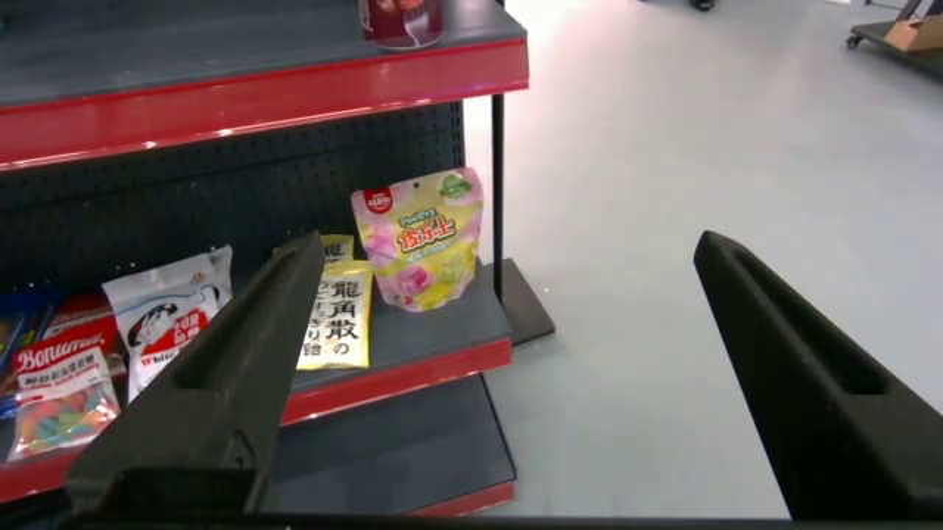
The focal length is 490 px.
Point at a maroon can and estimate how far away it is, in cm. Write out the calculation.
Position in the image: (401, 21)
Edges: (363, 25), (442, 25)
Size in the image = 442 − 363 = 79 px
Actual size ≈ 6.1 cm
Depth = focal length × actual size ÷ size in the image = 490 × 6.1 ÷ 79 = 37.8 cm
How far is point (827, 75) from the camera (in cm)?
234.4
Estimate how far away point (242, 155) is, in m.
0.71
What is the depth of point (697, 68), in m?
2.35
